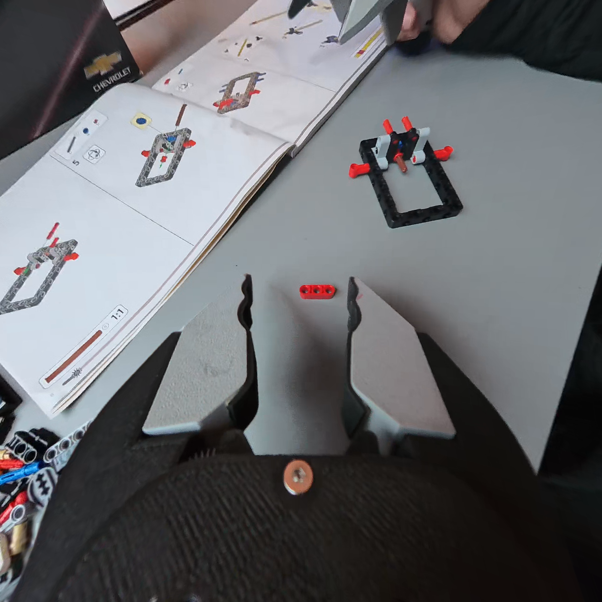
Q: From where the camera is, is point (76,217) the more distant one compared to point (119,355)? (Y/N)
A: Y
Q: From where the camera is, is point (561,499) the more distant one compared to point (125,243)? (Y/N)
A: N
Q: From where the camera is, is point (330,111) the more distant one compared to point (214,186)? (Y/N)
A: Y
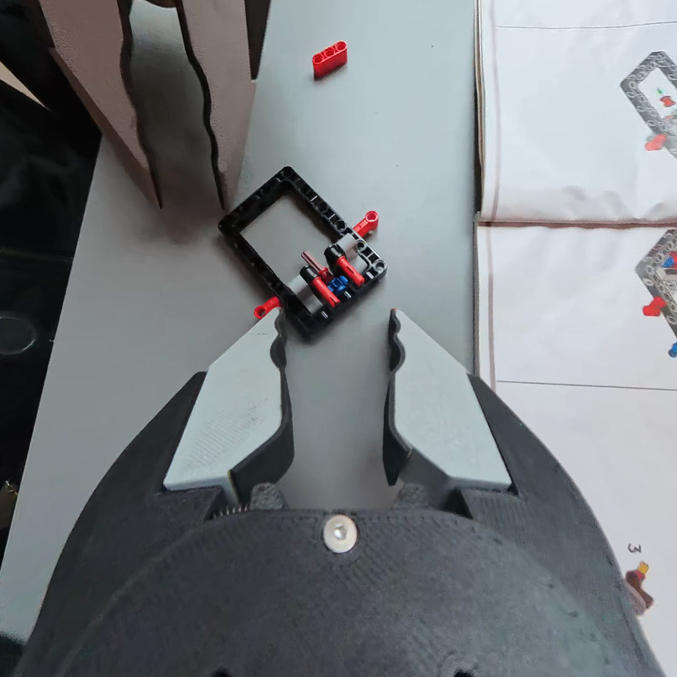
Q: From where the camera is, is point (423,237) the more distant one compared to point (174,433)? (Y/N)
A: Y
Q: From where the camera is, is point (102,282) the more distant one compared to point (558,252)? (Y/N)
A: Y
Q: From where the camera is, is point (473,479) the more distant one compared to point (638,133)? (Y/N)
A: N
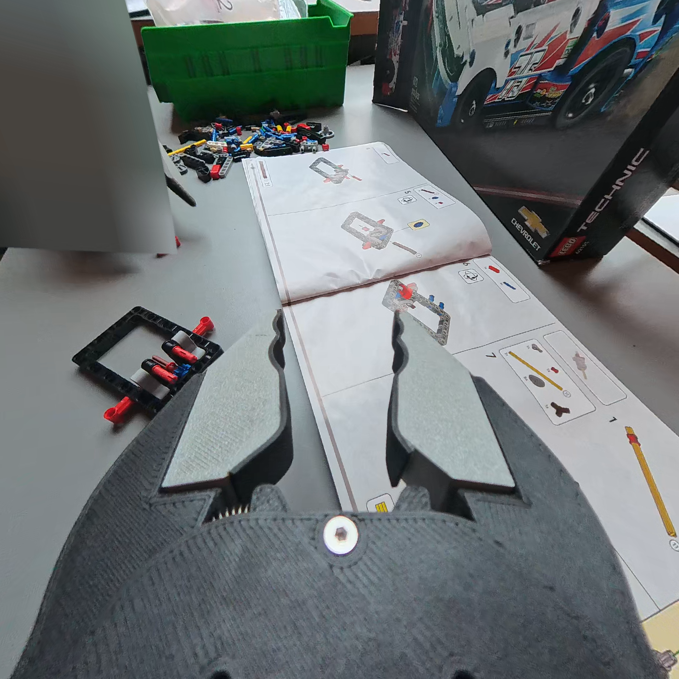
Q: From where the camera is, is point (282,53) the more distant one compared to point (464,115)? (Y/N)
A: Y
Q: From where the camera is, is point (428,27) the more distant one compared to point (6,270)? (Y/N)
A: Y
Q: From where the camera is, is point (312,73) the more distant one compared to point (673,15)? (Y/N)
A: Y
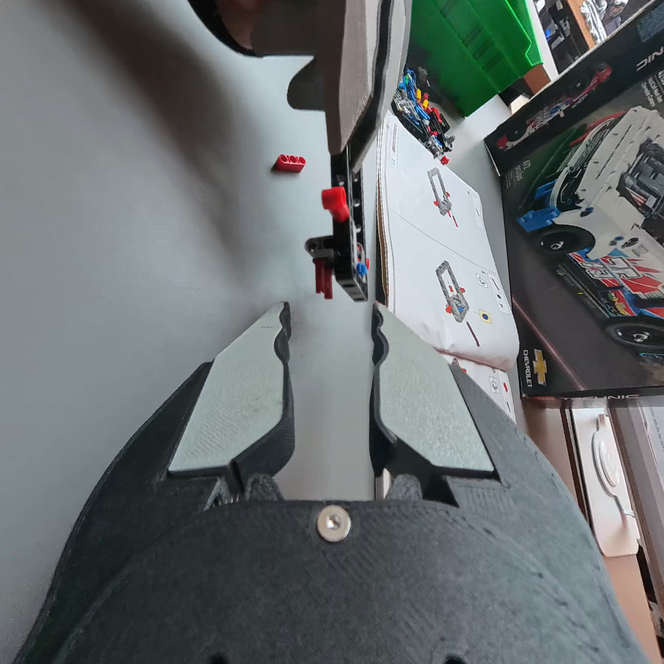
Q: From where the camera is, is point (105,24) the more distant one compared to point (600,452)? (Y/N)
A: N
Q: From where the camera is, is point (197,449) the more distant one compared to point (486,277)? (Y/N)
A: N
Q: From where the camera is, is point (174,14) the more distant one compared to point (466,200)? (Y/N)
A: N
